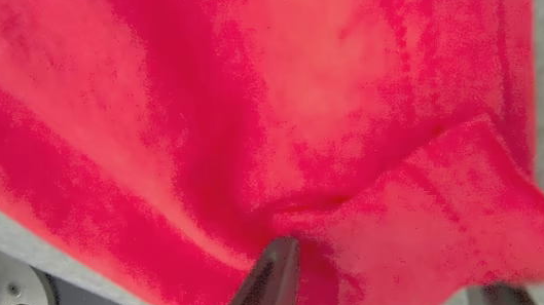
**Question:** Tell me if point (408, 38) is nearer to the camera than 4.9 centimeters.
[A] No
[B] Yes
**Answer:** A

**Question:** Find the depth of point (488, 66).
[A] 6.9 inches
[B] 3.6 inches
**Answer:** B

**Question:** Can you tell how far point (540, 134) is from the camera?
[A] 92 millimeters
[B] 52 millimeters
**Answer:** A

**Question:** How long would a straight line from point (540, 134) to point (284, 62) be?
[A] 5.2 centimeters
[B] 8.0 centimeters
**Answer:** A

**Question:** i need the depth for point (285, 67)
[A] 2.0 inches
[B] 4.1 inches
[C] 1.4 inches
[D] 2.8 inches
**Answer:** B

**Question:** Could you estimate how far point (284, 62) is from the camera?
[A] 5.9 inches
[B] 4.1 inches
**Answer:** B

